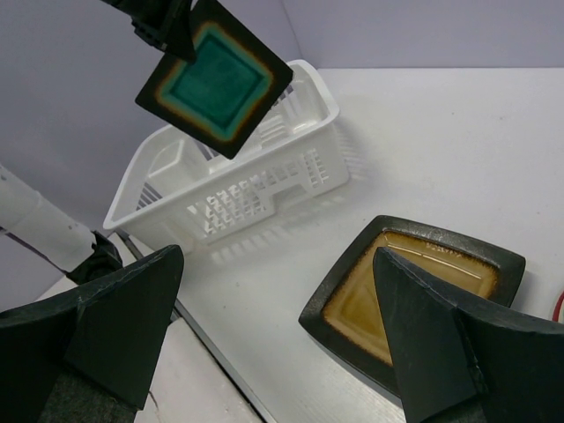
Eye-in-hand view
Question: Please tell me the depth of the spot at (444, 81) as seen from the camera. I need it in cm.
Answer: 68.3 cm.

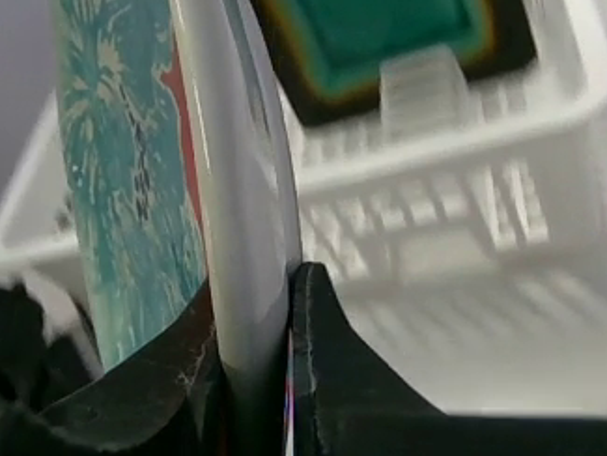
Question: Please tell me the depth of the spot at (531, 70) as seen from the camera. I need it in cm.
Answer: 57.8 cm.

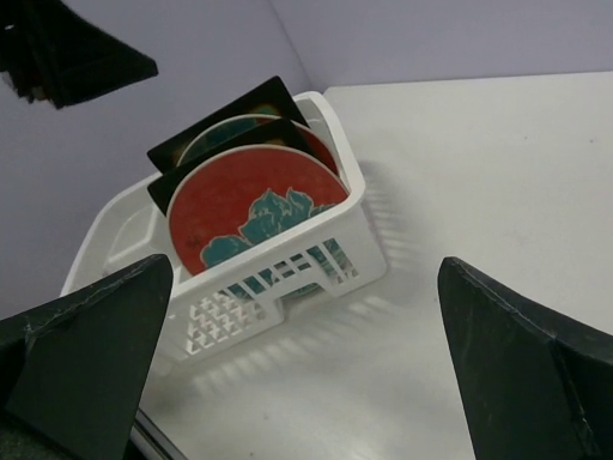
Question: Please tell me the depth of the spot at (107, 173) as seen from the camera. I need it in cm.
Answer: 79.1 cm.

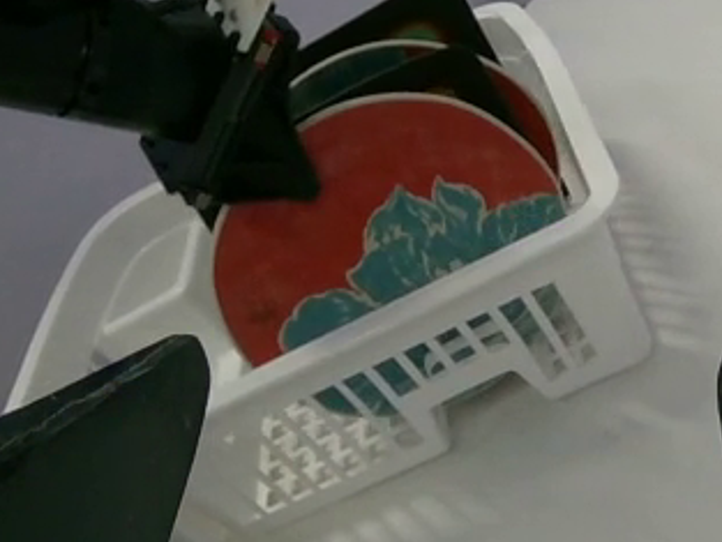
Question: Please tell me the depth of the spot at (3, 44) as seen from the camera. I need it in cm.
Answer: 37.8 cm.

